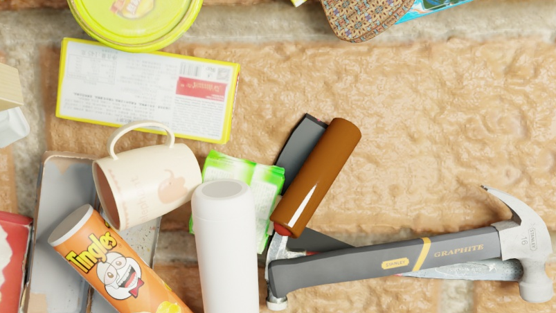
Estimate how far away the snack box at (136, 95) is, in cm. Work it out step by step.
Edges: (58, 77), (233, 105)
True span ≈ 20.2 cm
Apparent span = sqrt((233 - 58)^2 + (105 - 77)^2) = 177 px
Focal length ≈ 640 px
Distance = focal length * true span / apparent span = 640 * 20.2 / 177 = 73.0 cm
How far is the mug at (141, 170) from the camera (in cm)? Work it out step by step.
Edges: (97, 196), (196, 158)
True span ≈ 11.7 cm
Apparent span = sqrt((196 - 97)^2 + (196 - 158)^2) = 106 px
Distance = focal length * true span / apparent span = 640 * 11.7 / 106 = 70.6 cm
